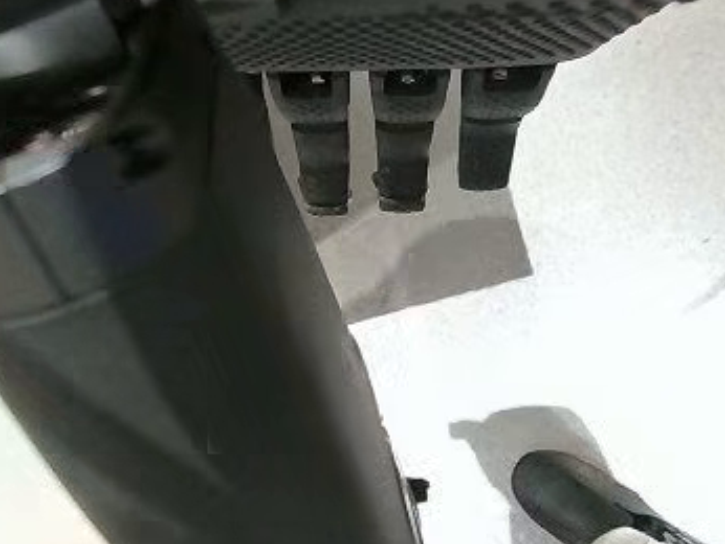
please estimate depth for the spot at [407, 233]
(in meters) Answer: Somewhere near 0.715 meters.
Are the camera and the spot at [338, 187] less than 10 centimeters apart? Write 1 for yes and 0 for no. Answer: 0
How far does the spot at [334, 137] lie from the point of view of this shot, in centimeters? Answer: Approximately 15.7 centimeters.
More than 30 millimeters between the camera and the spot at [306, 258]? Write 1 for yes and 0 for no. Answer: 1
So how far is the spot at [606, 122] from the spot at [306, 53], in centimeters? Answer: 65.0 centimeters or so.
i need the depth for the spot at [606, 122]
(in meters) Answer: Maybe 0.674 meters.
